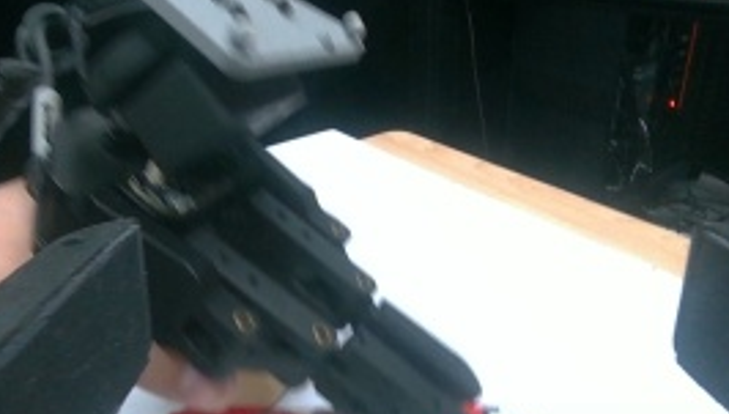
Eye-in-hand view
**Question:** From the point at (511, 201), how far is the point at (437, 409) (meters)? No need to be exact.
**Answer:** About 0.43m apart.

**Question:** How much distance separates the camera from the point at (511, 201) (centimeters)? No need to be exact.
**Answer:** About 56cm.

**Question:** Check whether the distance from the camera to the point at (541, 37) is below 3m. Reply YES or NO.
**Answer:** YES

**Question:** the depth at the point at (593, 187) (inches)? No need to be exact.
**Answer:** The depth is 64in.

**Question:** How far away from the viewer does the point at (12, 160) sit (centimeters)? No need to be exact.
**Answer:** Estimated at 94cm.

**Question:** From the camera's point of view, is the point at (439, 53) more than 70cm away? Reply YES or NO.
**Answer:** YES

